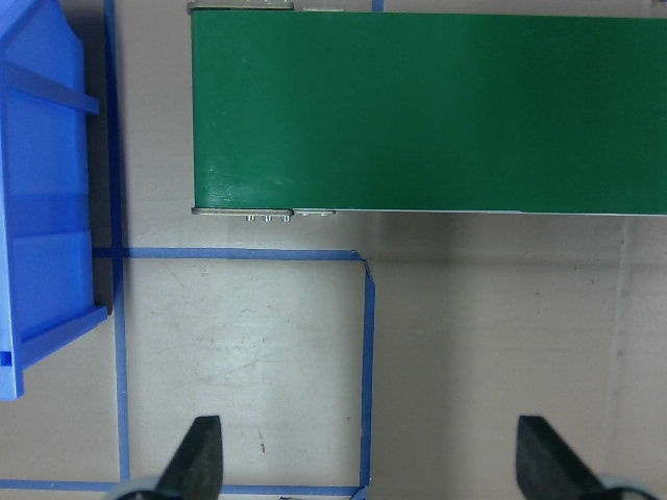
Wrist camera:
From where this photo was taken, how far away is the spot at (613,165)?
roughly 38.3 cm

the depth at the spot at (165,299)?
roughly 46.4 cm

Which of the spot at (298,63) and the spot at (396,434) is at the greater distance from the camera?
the spot at (396,434)

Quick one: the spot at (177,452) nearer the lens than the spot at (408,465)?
yes

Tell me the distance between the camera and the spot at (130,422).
roughly 47.8 cm

